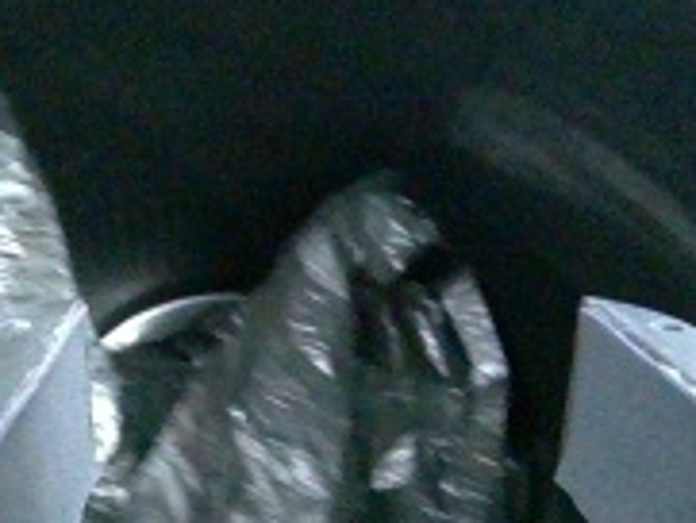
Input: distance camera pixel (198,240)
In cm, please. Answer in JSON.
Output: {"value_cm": 34.8}
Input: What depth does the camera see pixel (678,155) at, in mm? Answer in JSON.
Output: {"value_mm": 239}
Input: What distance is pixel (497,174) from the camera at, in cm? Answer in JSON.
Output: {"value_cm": 29.5}
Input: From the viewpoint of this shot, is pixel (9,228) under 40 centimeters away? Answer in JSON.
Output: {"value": true}
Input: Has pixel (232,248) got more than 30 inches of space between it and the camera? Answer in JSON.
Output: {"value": false}
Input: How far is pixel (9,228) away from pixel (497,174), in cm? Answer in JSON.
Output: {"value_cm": 17.1}
